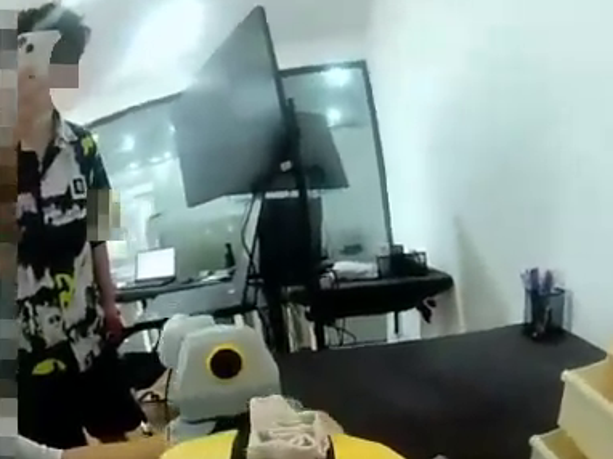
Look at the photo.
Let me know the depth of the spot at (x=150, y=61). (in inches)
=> 88.9 in
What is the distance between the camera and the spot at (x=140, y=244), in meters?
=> 2.853 m
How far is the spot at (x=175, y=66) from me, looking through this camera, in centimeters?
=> 239.1 cm
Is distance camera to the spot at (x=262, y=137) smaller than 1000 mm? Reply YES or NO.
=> YES
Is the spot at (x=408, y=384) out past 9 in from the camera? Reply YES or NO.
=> YES
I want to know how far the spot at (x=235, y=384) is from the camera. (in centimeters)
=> 20.5 cm
